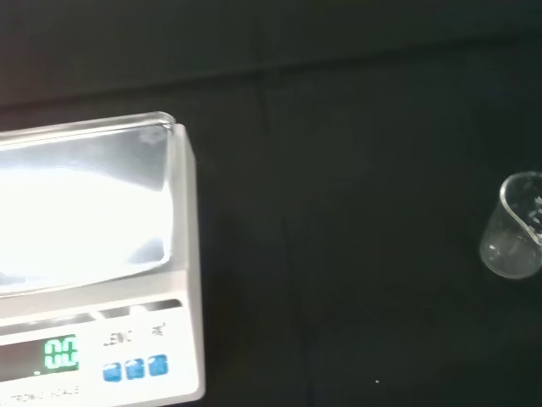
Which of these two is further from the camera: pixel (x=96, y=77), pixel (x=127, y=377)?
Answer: Pixel (x=96, y=77).
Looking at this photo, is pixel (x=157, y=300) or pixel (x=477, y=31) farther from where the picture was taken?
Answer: Pixel (x=477, y=31).
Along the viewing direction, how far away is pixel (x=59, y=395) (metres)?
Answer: 0.364 metres.
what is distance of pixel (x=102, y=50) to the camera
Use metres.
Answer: 0.634 metres.
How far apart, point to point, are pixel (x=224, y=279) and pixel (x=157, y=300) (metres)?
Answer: 0.076 metres.
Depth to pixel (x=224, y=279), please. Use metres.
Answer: 0.435 metres.
